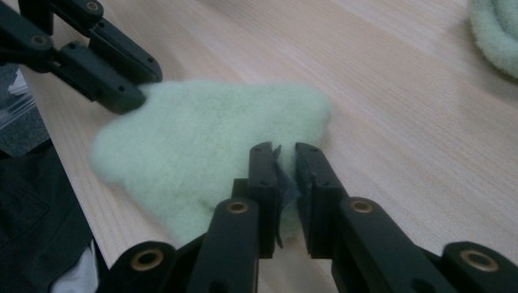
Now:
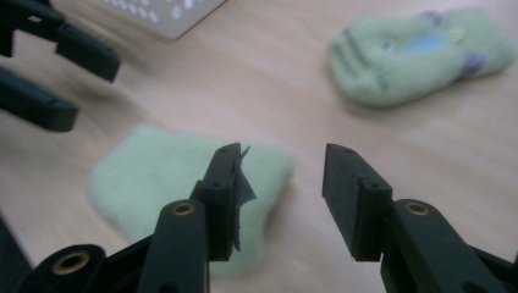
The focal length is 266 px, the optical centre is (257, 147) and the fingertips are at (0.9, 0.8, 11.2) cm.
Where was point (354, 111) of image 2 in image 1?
[500, 88]
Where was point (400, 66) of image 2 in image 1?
out of view
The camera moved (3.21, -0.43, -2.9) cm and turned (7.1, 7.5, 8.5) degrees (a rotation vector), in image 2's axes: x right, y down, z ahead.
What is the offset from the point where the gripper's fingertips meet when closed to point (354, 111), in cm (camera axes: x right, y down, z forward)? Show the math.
Match in image 1: (500, 88)
Lens distortion: small
Corrected for the turn = (500, 88) rotated by (-7.1, -7.5, -8.5) degrees = (430, 97)
Shift in x = 430 − 354 = 76 px
Pixels from centre = 430 − 257 = 173 px
Depth = (focal length × move right − pixels from centre × move ahead) / shift = (266 × 3.21 − 173 × (-2.9)) / 76 = (853.86 − (-501.7)) / 76 = 1355.56 / 76 = 17.8 cm
Right of the camera = (x − centre x) × depth / focal length = (354 − 257) × 17.8 / 266 = 6.5 cm
Down from the camera = (y − centre y) × depth / focal length = (111 − 147) × 17.8 / 266 = -2.4 cm
From the fingertips = (right, down, depth) − fingertips = (6.5, -2.4, 17.8) − (0.9, 0.8, 11.2) = (5.6, -3.2, 6.6) cm
Between the fingers? no
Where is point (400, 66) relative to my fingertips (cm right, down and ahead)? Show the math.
Match in image 1: out of view, so can't triangulate
Estimated depth ≈ 16.1 cm
Right of the camera = (x − centre x) × depth / focal length = (400 − 257) × 16.1 / 266 = 8.7 cm
Down from the camera = (y − centre y) × depth / focal length = (66 − 147) × 16.1 / 266 = -4.9 cm
From the fingertips = (right, down, depth) − fingertips = (8.7, -4.9, 16.1) − (0.9, 0.8, 11.2) = (7.8, -5.7, 4.9) cm
Between the fingers? no
